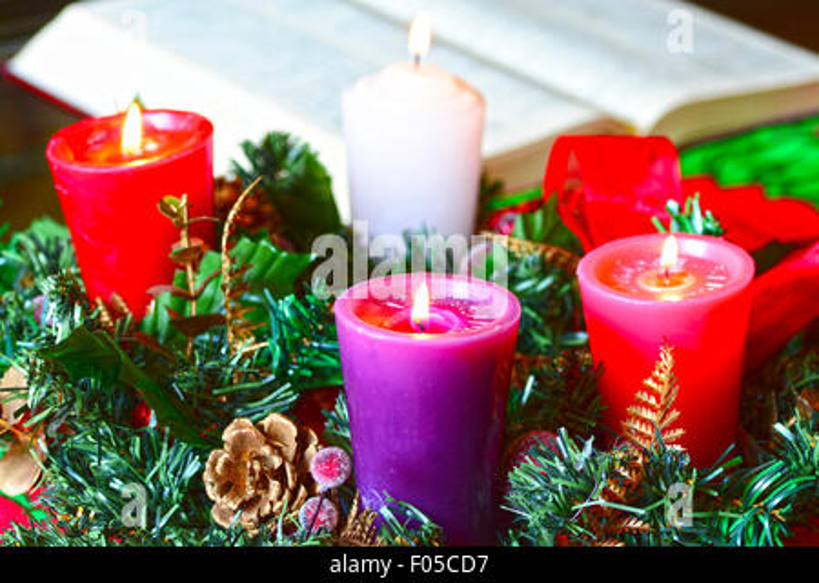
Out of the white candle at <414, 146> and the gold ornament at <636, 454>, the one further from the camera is the white candle.
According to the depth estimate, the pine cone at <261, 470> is 0.428 m from the camera.
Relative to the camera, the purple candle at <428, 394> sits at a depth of 0.395 m.
